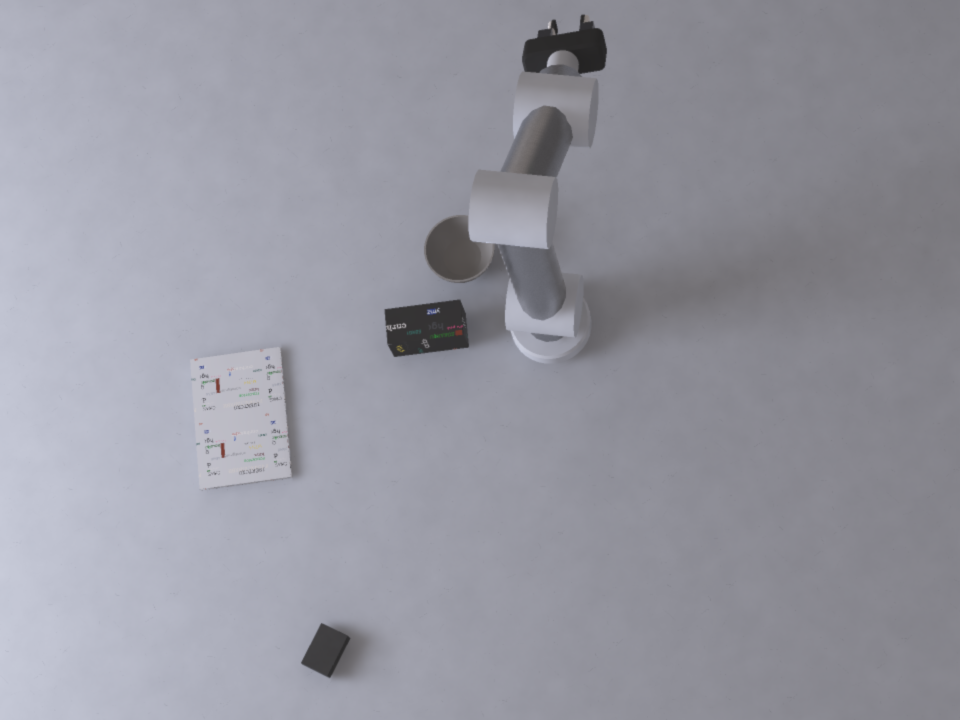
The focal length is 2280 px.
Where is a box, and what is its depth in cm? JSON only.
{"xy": [325, 650], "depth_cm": 365.4}
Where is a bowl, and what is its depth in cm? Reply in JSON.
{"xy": [456, 251], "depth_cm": 384.7}
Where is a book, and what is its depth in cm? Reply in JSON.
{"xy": [240, 418], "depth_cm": 380.0}
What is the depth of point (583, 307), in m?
3.758
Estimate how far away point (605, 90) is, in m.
3.905
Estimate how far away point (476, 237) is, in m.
3.225
